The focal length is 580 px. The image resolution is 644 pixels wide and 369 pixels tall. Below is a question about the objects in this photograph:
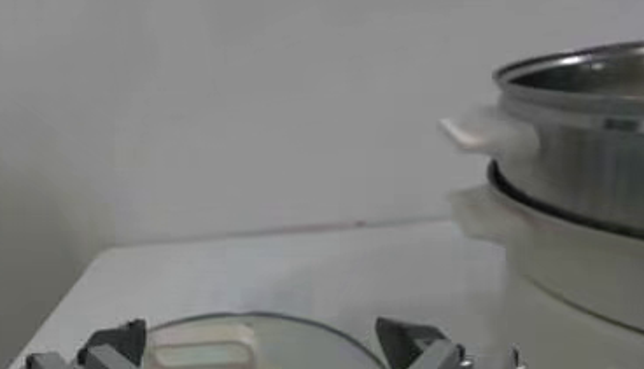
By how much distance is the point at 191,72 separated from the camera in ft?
2.298

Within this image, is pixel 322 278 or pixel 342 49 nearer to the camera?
pixel 322 278

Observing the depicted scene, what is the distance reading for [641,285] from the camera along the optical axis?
1.071 feet

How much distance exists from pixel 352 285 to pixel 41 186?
17.19 inches

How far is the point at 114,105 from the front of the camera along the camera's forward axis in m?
0.705

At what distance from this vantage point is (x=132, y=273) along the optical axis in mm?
667

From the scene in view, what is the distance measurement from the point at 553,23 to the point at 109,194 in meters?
0.583

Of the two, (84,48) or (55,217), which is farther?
(55,217)

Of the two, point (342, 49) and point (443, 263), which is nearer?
point (443, 263)

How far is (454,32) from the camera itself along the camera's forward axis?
707mm

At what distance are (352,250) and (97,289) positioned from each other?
0.302 m

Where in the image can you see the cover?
[254, 340]

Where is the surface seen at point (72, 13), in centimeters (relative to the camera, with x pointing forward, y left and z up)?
(67.0, 30.6, 21.1)

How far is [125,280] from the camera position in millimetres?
647

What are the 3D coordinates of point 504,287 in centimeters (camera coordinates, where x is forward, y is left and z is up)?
(44.8, -13.2, -7.6)

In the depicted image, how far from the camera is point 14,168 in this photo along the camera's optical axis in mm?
718

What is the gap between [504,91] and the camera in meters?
0.394
